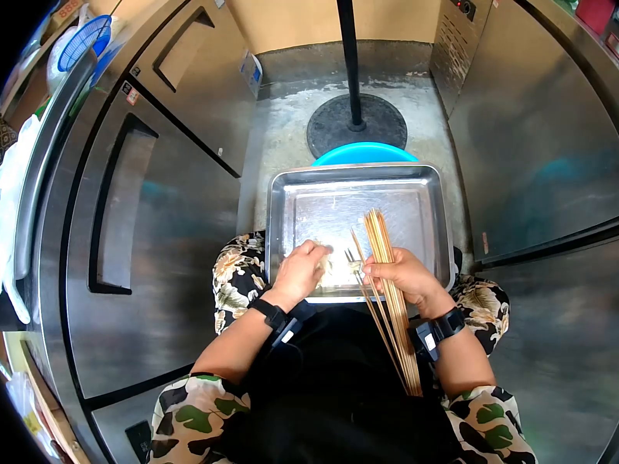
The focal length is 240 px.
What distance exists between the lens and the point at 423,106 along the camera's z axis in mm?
946

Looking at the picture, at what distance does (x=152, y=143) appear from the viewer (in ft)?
1.253

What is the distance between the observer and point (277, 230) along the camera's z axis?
20.84 inches

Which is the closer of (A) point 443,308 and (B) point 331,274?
(A) point 443,308

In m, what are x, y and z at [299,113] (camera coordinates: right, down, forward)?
(-0.060, -0.564, 1.035)

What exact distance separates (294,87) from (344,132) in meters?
0.422

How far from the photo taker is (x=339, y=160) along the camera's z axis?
564 millimetres

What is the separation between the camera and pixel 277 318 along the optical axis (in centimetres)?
36.5

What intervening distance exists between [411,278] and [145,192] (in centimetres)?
51.6

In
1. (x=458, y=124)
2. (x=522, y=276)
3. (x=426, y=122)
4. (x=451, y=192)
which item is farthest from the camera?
(x=426, y=122)

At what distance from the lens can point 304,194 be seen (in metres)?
0.553

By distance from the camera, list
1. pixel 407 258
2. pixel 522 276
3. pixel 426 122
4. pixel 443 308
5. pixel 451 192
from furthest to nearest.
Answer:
1. pixel 426 122
2. pixel 451 192
3. pixel 522 276
4. pixel 407 258
5. pixel 443 308

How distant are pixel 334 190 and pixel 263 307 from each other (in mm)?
306

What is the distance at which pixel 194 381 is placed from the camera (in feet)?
0.779

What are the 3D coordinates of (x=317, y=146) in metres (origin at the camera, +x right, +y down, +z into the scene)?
(0.028, -0.348, 0.926)

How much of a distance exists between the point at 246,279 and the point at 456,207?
2.623ft

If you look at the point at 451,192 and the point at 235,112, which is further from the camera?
the point at 451,192

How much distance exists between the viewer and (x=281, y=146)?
1.007 metres

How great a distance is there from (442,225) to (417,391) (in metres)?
0.333

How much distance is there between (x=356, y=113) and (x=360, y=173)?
422mm

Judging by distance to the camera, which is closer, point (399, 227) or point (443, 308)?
point (443, 308)

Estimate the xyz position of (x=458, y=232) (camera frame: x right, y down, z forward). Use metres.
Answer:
(0.567, 0.000, 0.785)

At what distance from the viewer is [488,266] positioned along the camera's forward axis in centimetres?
61.8
